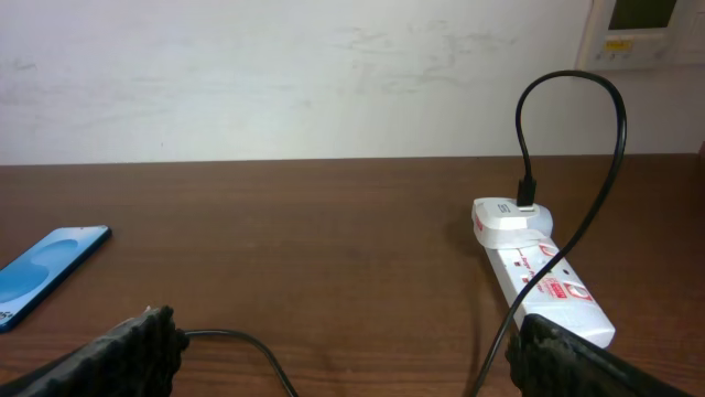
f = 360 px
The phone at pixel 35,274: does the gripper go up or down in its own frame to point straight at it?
down

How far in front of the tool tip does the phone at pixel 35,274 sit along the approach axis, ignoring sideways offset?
23.0 cm

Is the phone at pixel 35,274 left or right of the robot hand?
left

